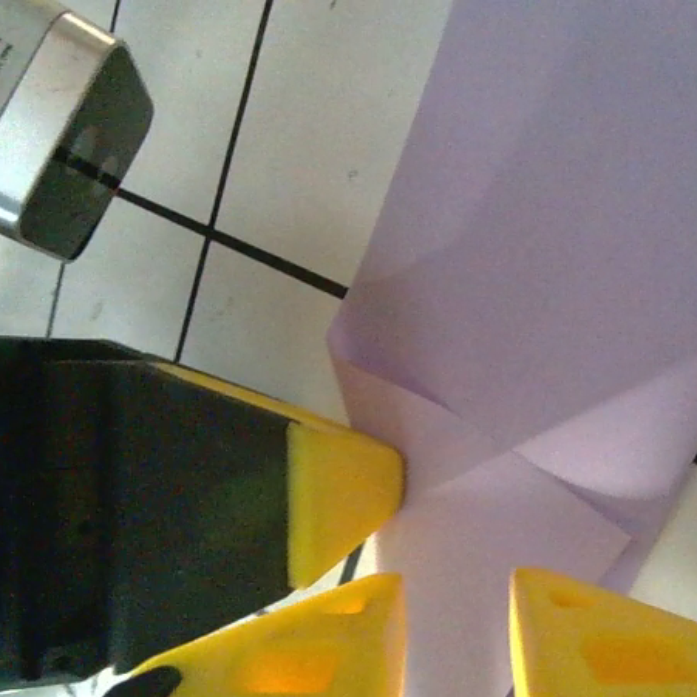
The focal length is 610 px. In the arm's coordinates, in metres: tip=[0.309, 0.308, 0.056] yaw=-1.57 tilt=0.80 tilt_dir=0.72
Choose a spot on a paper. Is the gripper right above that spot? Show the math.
Paper: at (628, 232)
Going straight down, the gripper lands at: (571, 556)
Error right in the image ~ 0.016 m
Error up in the image ~ 0.066 m
Image right, in the arm's axes = (cos(yaw), sin(yaw)) = (cos(-1.57), sin(-1.57)) = (0.001, -1.000)
Image up, in the arm's axes = (-sin(yaw), cos(yaw)) = (1.000, 0.001)
Move = error right * image right + error up * image up = 0.016 * (0.001, -1.000) + 0.066 * (1.000, 0.001) = (0.066, -0.016) m
Goal = tip + move = (0.309, 0.308) + (0.066, -0.016) = (0.375, 0.292) m
Length of the move = sqrt(0.066**2 + (-0.016)**2) = 0.068 m
Lined up (within 0.02 m)? 0.068 >= 0.02, so no
